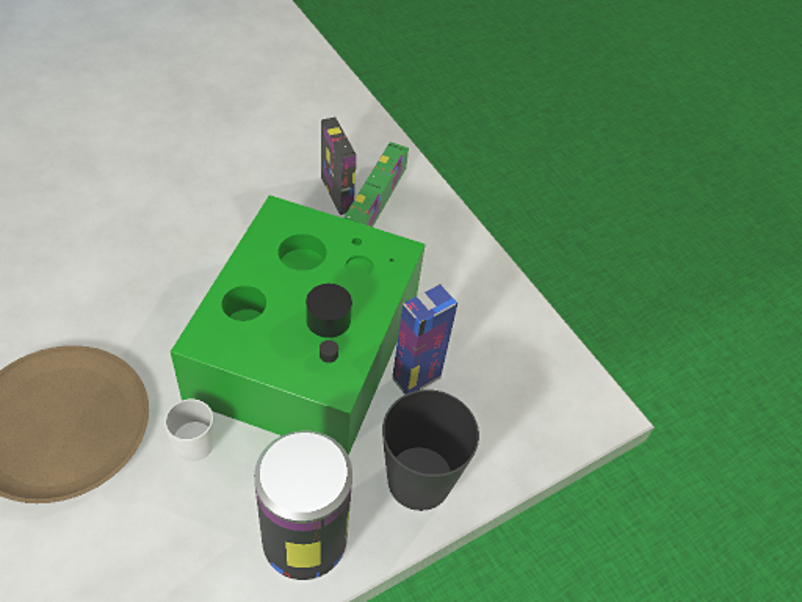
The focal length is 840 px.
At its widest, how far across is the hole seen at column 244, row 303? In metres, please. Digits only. 0.04
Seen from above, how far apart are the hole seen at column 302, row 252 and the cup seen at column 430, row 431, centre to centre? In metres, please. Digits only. 0.21
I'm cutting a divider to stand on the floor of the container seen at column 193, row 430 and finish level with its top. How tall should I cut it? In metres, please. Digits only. 0.03
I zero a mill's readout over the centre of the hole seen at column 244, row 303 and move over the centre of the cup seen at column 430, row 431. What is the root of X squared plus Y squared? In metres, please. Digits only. 0.19
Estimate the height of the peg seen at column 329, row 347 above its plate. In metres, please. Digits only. 0.01
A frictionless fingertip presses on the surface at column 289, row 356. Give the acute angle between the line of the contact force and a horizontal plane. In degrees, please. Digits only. 90
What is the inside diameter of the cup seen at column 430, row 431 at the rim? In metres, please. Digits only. 0.07
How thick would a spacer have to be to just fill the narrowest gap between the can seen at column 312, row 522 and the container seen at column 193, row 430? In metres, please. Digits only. 0.07
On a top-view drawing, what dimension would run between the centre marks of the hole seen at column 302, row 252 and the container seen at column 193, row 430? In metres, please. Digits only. 0.17
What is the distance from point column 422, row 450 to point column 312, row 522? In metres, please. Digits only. 0.17
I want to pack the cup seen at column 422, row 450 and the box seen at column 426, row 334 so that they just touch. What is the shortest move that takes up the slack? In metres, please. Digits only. 0.04
